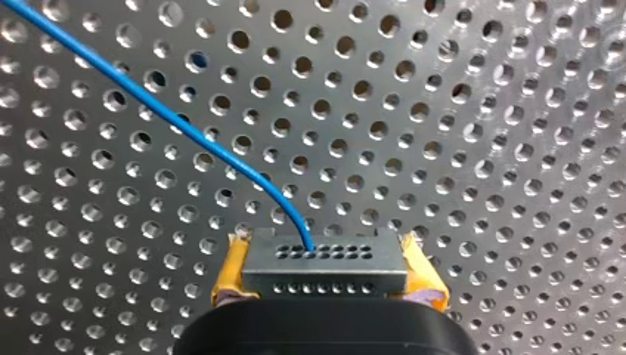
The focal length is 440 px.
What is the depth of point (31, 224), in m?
0.214
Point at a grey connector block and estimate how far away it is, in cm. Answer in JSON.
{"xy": [353, 268], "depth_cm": 10.7}
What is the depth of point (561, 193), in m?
0.227
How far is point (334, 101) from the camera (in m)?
0.199
